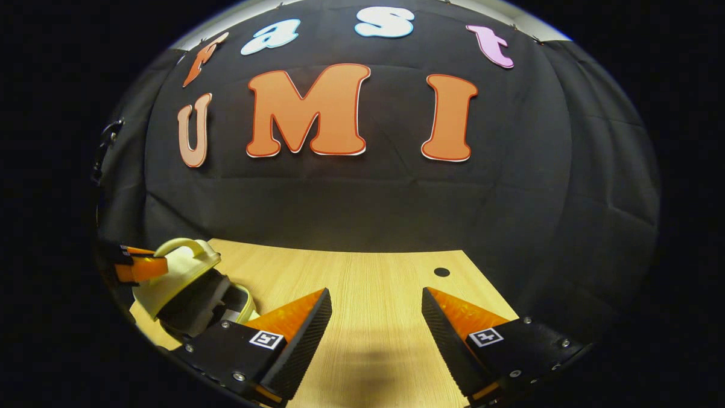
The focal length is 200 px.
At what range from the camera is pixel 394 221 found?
59.5 cm

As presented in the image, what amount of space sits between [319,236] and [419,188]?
1.197ft

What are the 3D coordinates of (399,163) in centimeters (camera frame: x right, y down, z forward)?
(10.1, -12.8, 51.4)

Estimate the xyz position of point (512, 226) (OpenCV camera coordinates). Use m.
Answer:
(0.598, 0.100, 0.594)

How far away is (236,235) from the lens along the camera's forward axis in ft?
2.095

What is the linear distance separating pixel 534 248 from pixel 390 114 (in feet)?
2.736

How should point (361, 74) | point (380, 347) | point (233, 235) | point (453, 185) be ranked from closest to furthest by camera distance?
point (380, 347), point (361, 74), point (453, 185), point (233, 235)

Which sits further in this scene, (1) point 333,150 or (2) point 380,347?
(1) point 333,150

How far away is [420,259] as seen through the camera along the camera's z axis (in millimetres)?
623

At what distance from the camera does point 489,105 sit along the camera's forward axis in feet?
1.414

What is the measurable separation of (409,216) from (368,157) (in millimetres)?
240

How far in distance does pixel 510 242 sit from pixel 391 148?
0.663m

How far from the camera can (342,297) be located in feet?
1.472

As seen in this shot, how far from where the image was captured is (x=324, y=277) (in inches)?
20.53

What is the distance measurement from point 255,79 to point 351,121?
36.3 cm

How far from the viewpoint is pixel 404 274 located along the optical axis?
54.6 centimetres

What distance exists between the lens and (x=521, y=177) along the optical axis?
1.688 feet

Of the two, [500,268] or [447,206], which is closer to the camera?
[447,206]

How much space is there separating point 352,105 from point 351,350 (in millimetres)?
653

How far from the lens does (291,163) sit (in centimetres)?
51.5

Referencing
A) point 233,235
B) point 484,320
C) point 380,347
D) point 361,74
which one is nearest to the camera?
point 484,320

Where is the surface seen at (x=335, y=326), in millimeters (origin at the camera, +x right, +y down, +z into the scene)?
(-65, 312, 353)

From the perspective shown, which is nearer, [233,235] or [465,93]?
[465,93]
